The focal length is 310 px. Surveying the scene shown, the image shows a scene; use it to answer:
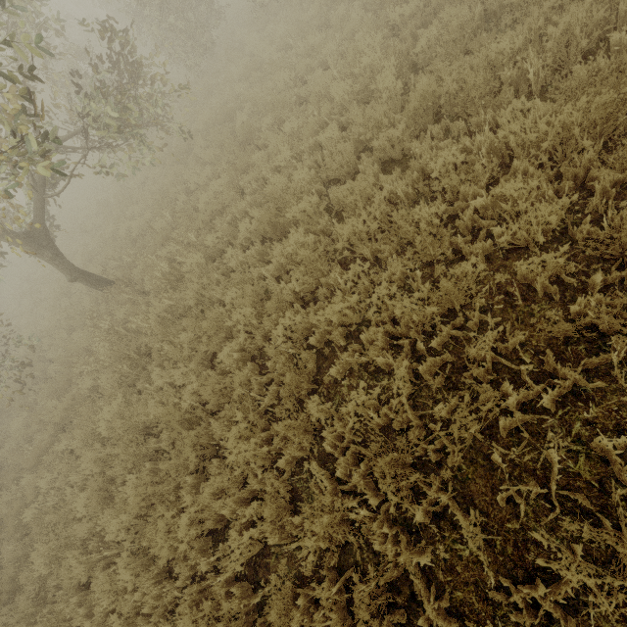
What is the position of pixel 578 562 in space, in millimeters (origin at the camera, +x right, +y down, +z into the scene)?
(2014, 1895, 2383)

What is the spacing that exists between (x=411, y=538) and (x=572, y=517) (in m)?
1.40

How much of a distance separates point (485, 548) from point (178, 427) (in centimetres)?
426

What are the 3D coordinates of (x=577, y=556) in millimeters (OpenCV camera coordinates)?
(2056, 1896, 2441)

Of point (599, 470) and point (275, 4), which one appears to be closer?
point (599, 470)

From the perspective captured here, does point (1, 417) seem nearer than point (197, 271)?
No

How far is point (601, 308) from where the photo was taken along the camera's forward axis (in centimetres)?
298

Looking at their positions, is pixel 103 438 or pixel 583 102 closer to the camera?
pixel 583 102

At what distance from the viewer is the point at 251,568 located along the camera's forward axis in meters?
4.00

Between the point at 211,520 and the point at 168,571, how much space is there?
1338 mm

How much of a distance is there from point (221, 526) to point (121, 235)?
31.9ft

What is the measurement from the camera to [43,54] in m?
8.45

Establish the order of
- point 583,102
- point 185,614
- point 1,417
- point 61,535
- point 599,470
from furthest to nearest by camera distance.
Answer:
point 1,417, point 61,535, point 185,614, point 583,102, point 599,470

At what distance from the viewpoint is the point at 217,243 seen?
734 centimetres

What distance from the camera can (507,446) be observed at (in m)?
3.05

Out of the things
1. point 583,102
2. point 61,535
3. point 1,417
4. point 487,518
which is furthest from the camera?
point 1,417

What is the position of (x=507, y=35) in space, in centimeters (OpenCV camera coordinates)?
(279, -398, 449)

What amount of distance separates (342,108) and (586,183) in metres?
4.98

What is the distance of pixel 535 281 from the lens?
3.17 m

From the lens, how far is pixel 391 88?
17.8 ft

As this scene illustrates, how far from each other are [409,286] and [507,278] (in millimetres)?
1154

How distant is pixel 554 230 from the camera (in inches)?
141

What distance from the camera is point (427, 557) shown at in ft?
9.34
